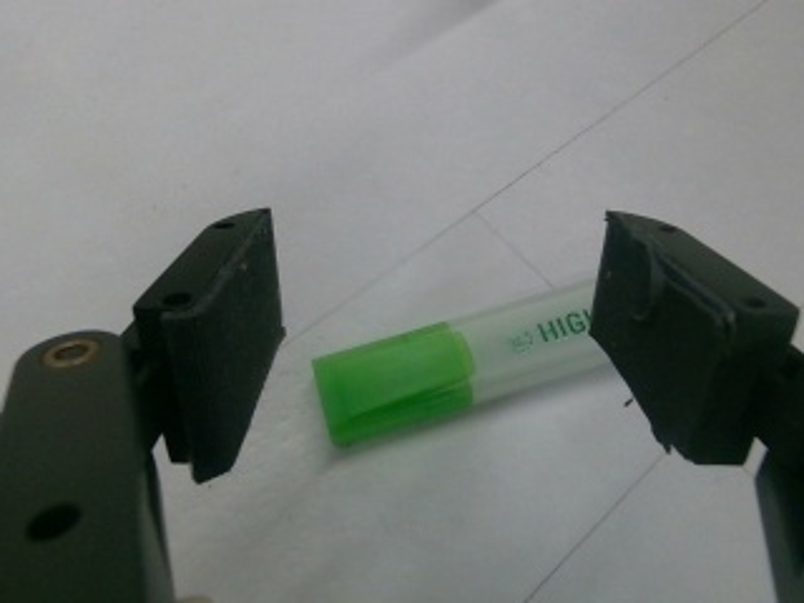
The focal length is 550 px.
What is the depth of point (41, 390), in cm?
6.8
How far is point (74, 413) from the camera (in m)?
0.065
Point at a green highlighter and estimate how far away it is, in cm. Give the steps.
Position in the image: (400, 383)
Opposite edges: (451, 322), (474, 404)
Size in pixels = √((474 − 451)² + (404 − 322)²) = 85 px
True size ≈ 2.3 cm
Distance from the camera = focal length × true size ÷ size in pixels = 550 × 2.3 ÷ 85 = 14.9 cm
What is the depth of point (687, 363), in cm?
8.3
